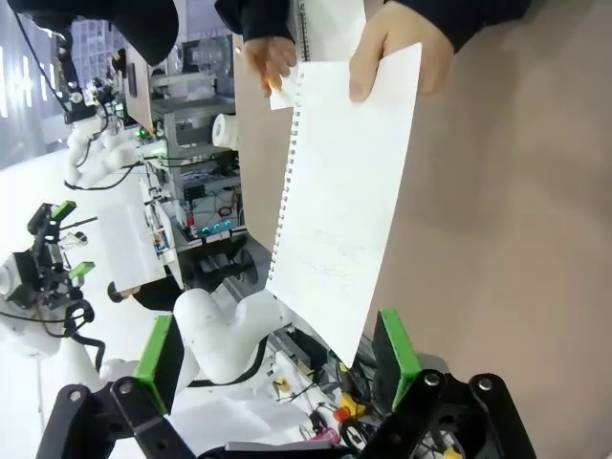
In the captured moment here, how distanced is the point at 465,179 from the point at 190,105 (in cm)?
223.8

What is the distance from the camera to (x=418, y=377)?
96 mm

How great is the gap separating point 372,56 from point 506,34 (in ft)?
0.544

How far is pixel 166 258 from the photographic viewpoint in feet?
7.825

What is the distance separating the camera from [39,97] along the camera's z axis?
3762mm

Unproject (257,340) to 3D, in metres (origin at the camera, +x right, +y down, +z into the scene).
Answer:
(-0.119, 0.255, 0.825)

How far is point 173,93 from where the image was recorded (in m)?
2.723

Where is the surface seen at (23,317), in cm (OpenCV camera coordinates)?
(-39.0, 11.2, 35.7)

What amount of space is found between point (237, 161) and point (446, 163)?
2.317 metres

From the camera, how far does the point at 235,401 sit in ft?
3.580

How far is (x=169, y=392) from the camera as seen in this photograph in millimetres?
108

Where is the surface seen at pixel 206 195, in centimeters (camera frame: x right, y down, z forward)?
(-77.4, -32.1, 261.3)

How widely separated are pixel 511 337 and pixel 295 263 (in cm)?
27.5

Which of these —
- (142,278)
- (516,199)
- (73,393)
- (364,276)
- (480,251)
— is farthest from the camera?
(142,278)

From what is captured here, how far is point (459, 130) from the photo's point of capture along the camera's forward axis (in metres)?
0.345

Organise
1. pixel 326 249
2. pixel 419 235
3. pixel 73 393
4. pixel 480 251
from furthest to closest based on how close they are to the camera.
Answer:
pixel 419 235 → pixel 480 251 → pixel 326 249 → pixel 73 393

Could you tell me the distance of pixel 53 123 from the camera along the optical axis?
408.2 cm

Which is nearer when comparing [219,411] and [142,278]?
[219,411]

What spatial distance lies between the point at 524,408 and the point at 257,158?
27.38 inches

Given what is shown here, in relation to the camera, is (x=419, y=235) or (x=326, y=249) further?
(x=419, y=235)

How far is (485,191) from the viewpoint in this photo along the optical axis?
0.341 m

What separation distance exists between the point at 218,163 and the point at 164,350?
2526 mm

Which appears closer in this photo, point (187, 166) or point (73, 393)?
point (73, 393)
